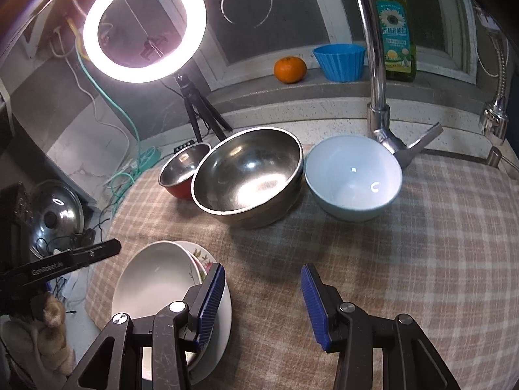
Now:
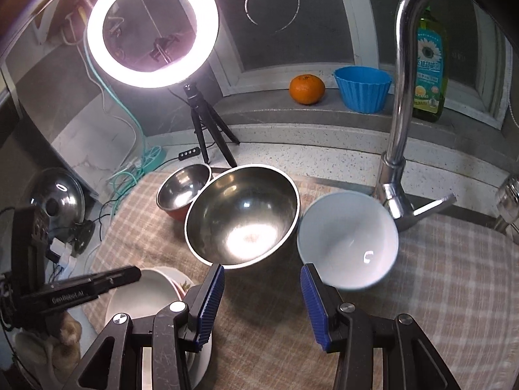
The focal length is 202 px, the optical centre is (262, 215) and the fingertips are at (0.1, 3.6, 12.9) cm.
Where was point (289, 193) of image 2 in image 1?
[289, 148]
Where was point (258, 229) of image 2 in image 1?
[264, 180]
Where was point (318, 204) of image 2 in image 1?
[320, 147]
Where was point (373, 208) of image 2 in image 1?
[371, 146]
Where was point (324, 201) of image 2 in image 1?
[325, 143]
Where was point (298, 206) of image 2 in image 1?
[301, 151]
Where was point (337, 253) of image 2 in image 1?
[345, 190]
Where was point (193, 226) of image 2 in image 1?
[200, 189]
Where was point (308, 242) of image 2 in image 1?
[316, 182]
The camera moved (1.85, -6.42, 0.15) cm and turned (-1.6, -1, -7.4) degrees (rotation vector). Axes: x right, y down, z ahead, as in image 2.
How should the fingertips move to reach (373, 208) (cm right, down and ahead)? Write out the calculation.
In image 1: (371, 146)
Lens distortion: too large to triangulate
Depth: about 20.2 cm
Right of the camera: about 12.5 cm
Down from the camera: about -0.8 cm
From the fingertips = (right, down, depth) - fingertips = (12.5, -0.8, 20.2) - (0.1, 3.6, 12.9) = (12.4, -4.4, 7.3) cm
Between the fingers? no
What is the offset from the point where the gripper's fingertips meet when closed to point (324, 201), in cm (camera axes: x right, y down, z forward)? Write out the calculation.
In image 1: (325, 143)
Lens distortion: small
With the camera's turn undone = (325, 143) rotated by (1.6, 1, 7.4) degrees = (339, 145)
Parallax in y = 145 - 201 = -56 px
Pixels from centre = 145 - 215 = -70 px
Depth = (focal length * move down - pixels from centre * move ahead) / parallax = (202 * (-6.42) - (-70) * 0.15) / (-56) = (-1296.84 - (-10.5)) / (-56) = -1286.34 / (-56) = 23.0 cm
Right of the camera: about 7.3 cm
Down from the camera: about -1.7 cm
From the fingertips = (right, down, depth) - fingertips = (7.3, -1.7, 23.0) - (0.1, 3.6, 12.9) = (7.2, -5.3, 10.1) cm
Between the fingers? no
